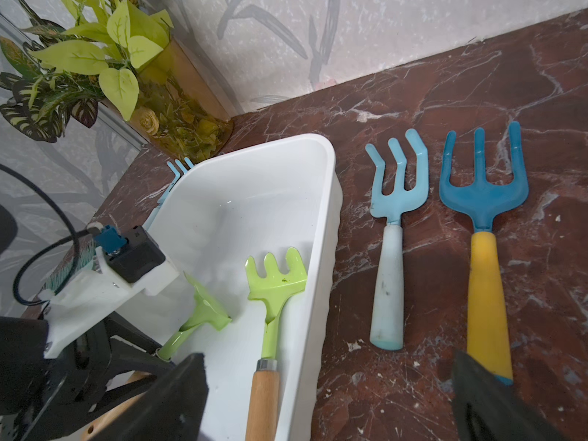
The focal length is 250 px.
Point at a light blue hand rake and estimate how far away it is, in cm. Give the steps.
Position in the image: (404, 200)
Endpoints: (396, 139), (401, 348)
Apparent size = √((401 - 396)² + (348 - 139)²) = 209 px
Real size ≈ 20.2 cm
Depth = focal length × real size / apparent size = 250 × 20.2 / 209 = 24.2 cm
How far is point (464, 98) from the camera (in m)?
0.310
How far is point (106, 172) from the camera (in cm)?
68.5
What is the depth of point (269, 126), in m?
0.471
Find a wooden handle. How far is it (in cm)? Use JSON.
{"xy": [261, 424], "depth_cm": 19.2}
